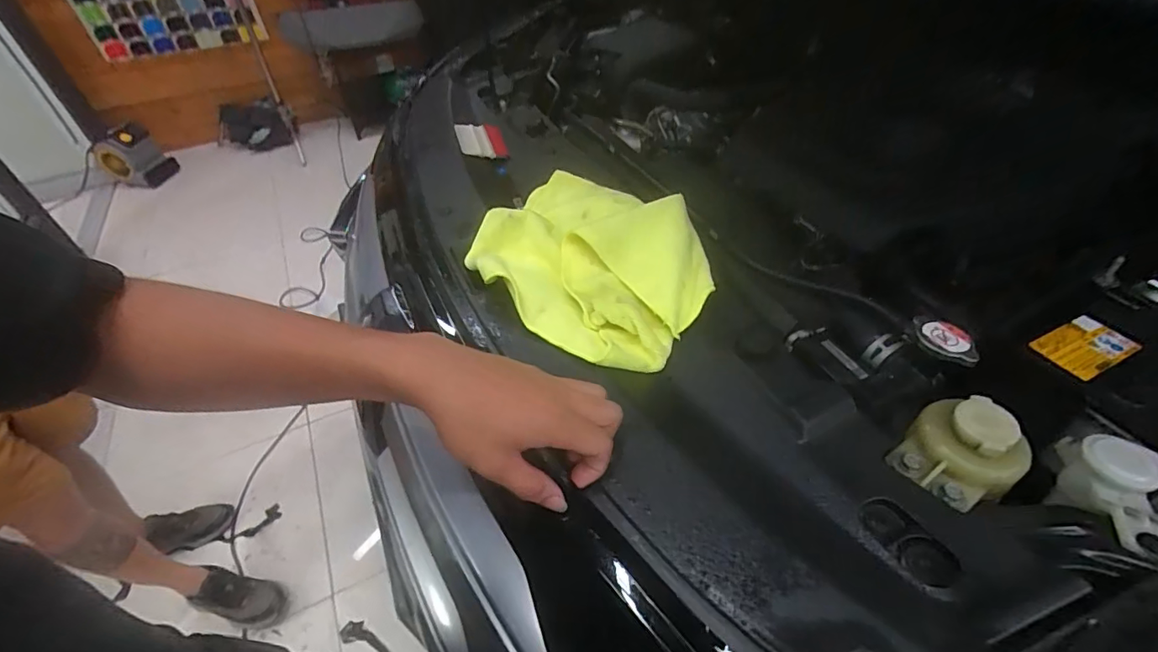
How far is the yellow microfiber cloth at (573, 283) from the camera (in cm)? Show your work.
Edge pixels: (489, 210), (699, 315)
True size ≈ 25.7 cm
Size in the image = √((699 - 489)² + (315 - 210)²) = 235 px
Focal length ≈ 510 px
Distance = focal length × true size / size in the image = 510 × 25.7 / 235 = 55.8 cm
